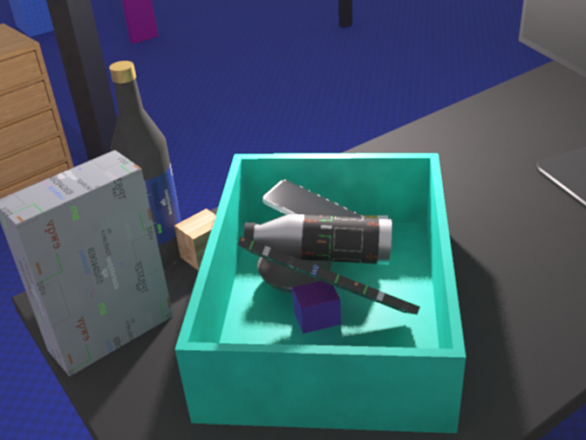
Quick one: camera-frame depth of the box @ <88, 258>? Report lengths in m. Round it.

0.84

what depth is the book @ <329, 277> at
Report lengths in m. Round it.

0.80

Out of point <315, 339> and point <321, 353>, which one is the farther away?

point <315, 339>

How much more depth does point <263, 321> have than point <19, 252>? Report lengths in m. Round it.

0.15

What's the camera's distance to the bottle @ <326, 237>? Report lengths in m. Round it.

0.91

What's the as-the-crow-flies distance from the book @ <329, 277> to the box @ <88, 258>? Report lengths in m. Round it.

0.28

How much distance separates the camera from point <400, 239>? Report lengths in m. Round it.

1.07

